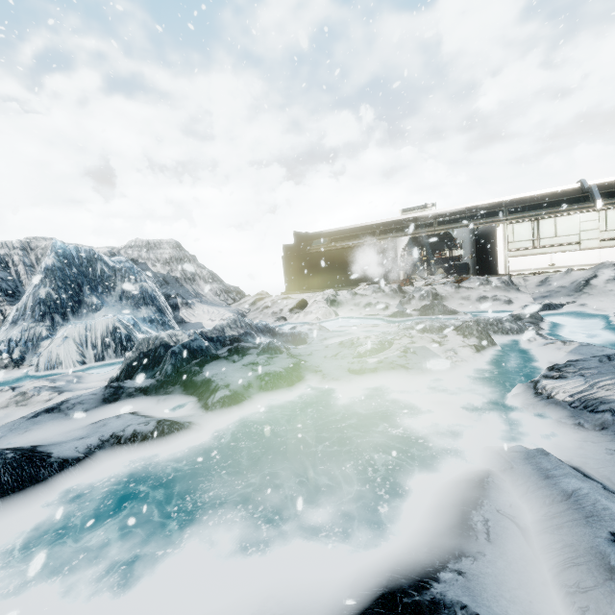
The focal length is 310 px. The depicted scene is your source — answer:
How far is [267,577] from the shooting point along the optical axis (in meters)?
2.38

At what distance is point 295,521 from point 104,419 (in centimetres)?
393

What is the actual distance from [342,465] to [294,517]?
99cm

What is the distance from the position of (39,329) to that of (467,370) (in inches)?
578

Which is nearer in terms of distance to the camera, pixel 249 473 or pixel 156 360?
pixel 249 473

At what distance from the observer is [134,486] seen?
3824 mm

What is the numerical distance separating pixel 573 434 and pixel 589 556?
191 cm

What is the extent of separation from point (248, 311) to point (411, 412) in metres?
14.3

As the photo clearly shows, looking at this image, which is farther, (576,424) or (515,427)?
(515,427)

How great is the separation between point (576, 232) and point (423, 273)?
478 inches

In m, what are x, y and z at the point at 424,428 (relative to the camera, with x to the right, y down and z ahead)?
(1.61, 1.66, 4.24)

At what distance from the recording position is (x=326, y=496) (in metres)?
3.31

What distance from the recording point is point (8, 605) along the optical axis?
242cm

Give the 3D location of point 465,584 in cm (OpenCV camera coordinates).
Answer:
(100, 176, 195)

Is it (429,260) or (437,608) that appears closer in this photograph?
(437,608)

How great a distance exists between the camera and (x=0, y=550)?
2988 millimetres

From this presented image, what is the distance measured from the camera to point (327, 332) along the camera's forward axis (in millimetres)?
10672

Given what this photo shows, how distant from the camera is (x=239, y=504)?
331 cm

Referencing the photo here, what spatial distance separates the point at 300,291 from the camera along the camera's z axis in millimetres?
22203

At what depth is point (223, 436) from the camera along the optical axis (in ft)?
15.3

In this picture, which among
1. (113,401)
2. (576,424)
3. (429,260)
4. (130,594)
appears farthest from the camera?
(429,260)

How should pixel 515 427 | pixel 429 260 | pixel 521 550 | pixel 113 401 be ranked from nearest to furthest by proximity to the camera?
pixel 521 550, pixel 515 427, pixel 113 401, pixel 429 260

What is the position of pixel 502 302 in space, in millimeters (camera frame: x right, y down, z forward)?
(7920, -215, 12516)
